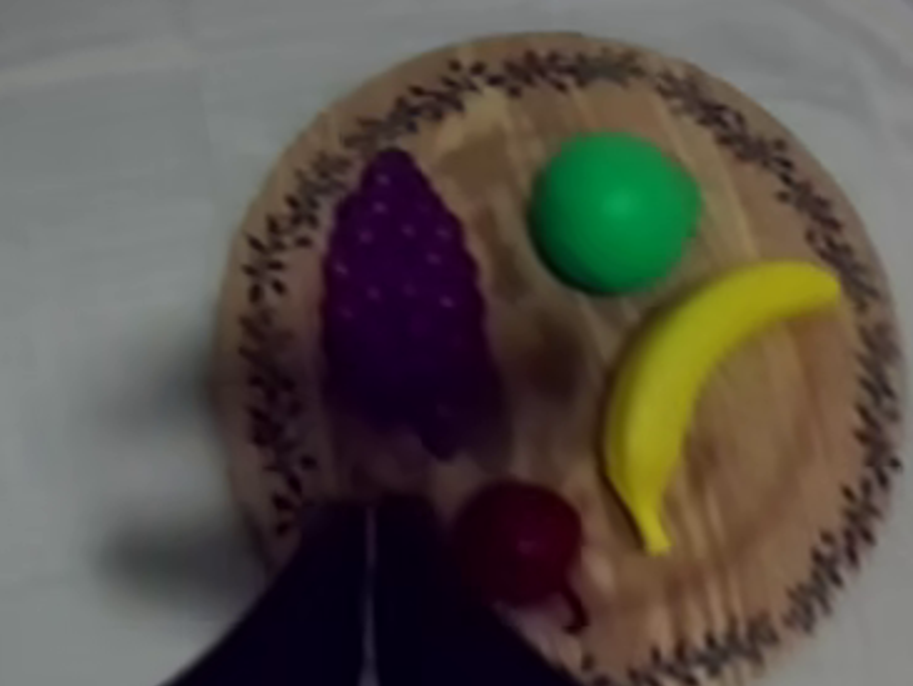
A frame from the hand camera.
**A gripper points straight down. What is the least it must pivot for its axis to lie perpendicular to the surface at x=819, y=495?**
8°

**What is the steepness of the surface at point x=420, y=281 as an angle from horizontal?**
3°

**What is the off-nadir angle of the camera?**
14°

